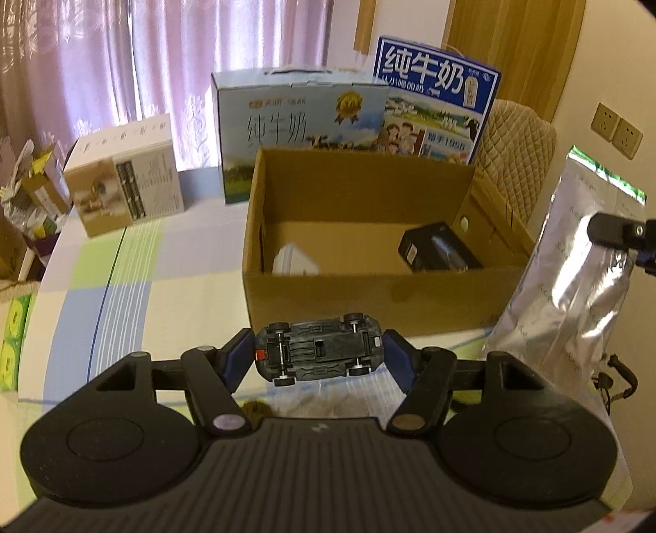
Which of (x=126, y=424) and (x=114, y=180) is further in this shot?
(x=114, y=180)

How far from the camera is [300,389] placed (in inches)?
11.82

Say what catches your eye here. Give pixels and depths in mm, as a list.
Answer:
- checked worktop (135,287): 357 mm
- toy car (319,353): 132 mm
- black packet (439,247): 403 mm
- white carton (127,180): 375 mm
- darker blue milk case (439,99): 461 mm
- open cardboard box (369,294): 267 mm

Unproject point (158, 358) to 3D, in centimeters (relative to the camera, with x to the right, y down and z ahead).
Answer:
(-18.3, 11.0, 30.0)

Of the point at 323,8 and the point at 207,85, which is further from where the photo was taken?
the point at 207,85

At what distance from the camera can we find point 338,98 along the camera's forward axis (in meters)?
0.418

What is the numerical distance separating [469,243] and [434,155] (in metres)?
0.199

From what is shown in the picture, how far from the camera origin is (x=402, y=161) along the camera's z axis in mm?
405

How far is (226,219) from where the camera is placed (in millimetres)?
464

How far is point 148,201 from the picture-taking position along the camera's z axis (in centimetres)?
41.7

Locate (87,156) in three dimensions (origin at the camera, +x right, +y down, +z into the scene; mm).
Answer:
(-342, -153, 336)

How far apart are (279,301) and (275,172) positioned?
0.676 feet

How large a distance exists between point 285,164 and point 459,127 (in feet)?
1.115

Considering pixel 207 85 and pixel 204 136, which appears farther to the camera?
pixel 204 136

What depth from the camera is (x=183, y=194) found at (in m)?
0.498

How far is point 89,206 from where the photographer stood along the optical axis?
0.365 m

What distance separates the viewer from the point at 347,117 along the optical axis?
0.449 meters

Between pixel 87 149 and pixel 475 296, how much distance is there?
572 millimetres
